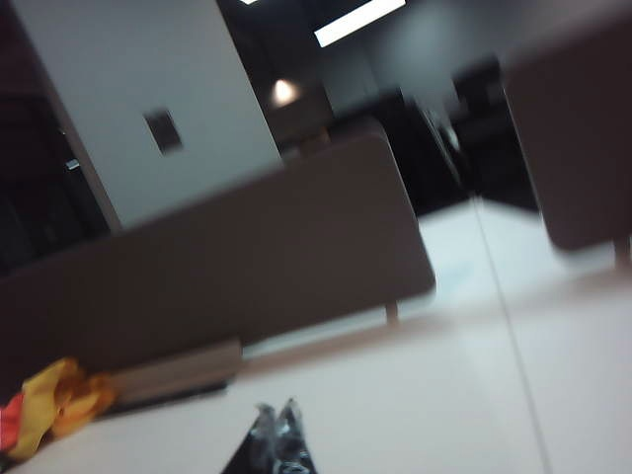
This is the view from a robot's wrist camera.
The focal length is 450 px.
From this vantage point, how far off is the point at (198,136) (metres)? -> 2.561 metres from the camera.
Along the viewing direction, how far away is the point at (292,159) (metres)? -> Roughly 0.832 metres.
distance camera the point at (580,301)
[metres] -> 0.675 metres, roughly.
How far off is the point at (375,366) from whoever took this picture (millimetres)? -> Depth: 721 millimetres.
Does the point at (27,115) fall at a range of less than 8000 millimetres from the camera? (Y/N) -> Y
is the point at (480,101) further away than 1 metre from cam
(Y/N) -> Y
